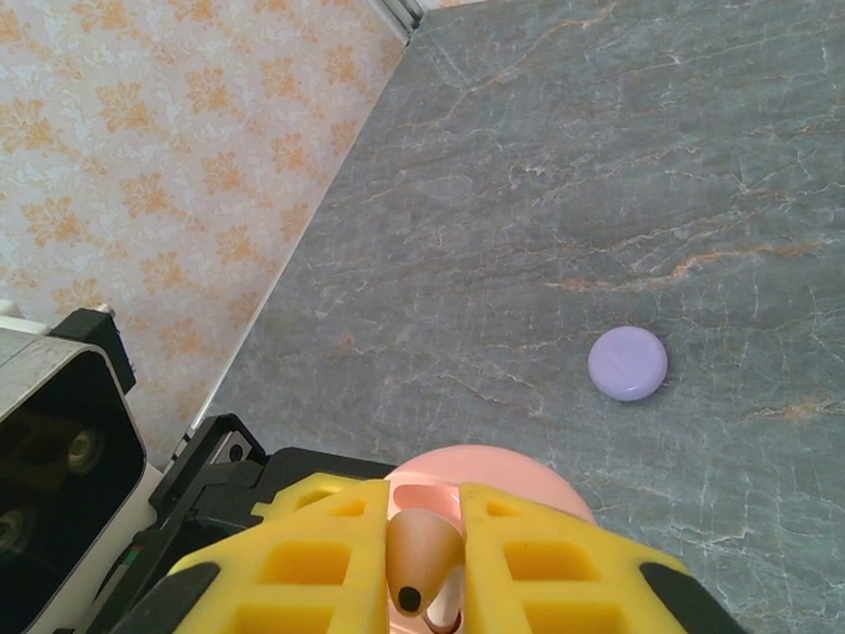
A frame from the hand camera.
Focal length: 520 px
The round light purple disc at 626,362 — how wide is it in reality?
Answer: 4.7 cm
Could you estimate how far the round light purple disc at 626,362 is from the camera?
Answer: 32.9 cm
